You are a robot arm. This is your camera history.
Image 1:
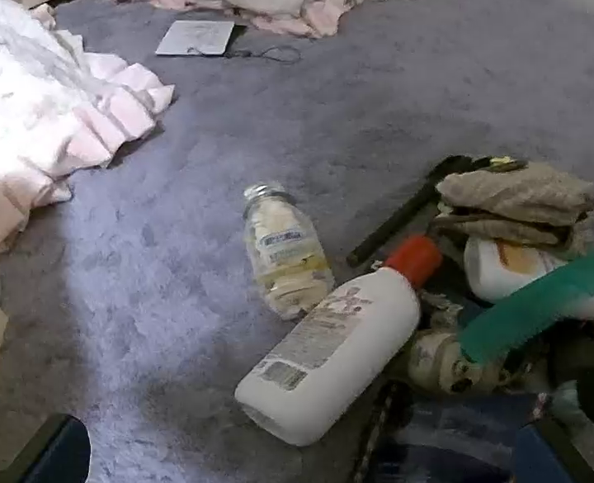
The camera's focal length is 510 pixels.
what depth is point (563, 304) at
Around 26.3 cm
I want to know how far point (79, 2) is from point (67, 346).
Around 58.6 cm
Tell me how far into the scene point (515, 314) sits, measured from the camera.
Around 25.3 cm
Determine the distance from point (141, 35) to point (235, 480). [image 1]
Around 50.7 cm
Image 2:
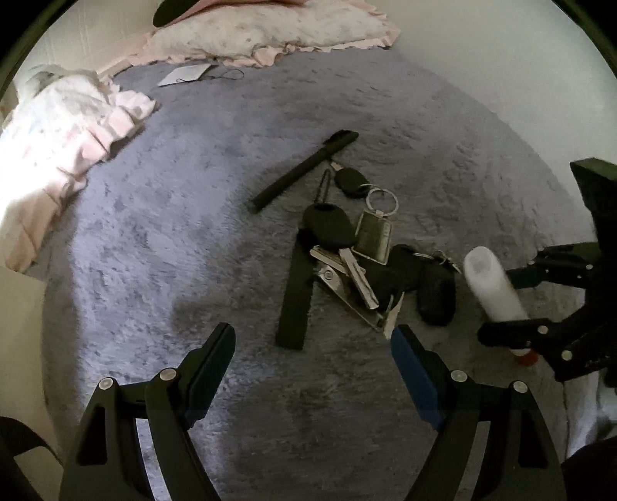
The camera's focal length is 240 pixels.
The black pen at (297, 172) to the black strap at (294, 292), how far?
Around 9.7 cm
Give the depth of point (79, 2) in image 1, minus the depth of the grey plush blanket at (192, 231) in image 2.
49.2 cm
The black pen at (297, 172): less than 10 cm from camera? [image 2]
No
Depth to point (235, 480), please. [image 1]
Around 22.6 cm
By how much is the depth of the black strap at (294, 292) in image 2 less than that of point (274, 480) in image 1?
8.2 cm
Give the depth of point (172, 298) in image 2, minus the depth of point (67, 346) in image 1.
-14.3 cm
